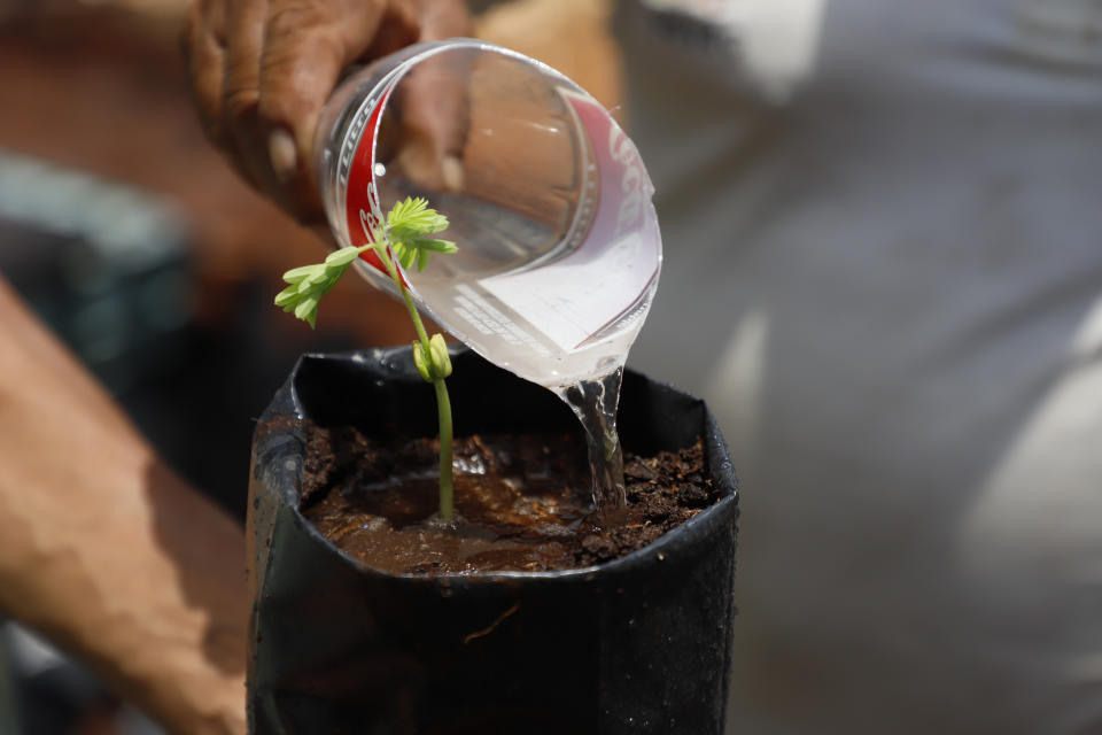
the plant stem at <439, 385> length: 7.5 cm
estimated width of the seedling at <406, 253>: 4.1 cm
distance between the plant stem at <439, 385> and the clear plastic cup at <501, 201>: 11.4 cm
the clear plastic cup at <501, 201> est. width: 11.3 cm
